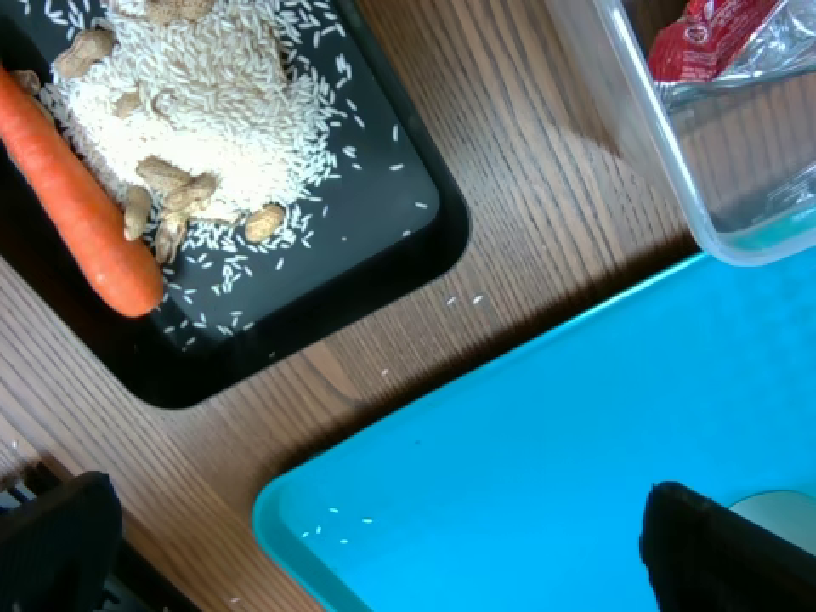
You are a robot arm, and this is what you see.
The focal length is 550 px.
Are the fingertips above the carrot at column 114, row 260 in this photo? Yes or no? no
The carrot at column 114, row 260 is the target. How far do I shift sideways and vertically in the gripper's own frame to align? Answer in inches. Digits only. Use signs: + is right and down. -4.9, 0.8
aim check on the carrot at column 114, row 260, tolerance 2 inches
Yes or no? no
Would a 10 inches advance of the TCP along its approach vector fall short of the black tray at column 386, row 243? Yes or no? no
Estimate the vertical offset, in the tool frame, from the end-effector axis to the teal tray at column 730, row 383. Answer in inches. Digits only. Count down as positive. 4.1
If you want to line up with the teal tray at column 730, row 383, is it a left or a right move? right
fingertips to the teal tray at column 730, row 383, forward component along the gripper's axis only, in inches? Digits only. 7.5
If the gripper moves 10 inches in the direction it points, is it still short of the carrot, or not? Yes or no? no
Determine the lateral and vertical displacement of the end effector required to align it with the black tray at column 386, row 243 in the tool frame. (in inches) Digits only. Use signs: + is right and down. 0.1, 0.9
